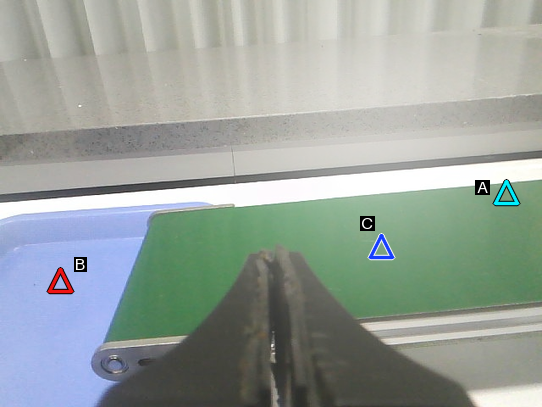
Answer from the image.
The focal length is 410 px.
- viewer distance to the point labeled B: 41 cm
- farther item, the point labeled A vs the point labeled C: the point labeled A
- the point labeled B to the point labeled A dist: 42 cm
